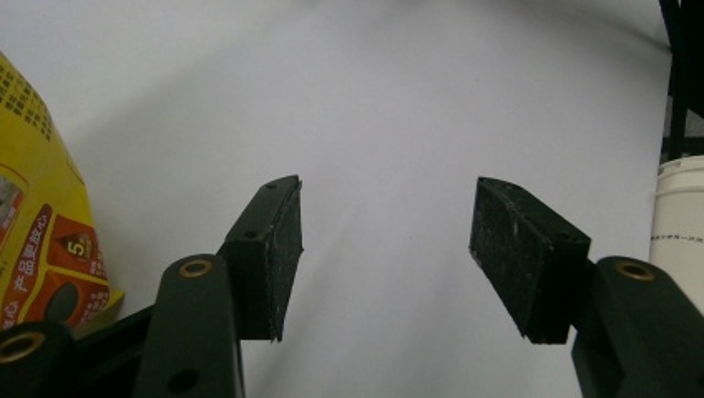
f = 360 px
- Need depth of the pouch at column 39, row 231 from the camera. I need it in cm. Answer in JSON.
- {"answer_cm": 9.8}
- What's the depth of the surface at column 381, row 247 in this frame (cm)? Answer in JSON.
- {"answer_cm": 17.7}
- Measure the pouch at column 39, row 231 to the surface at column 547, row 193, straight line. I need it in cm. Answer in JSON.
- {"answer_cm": 23.9}
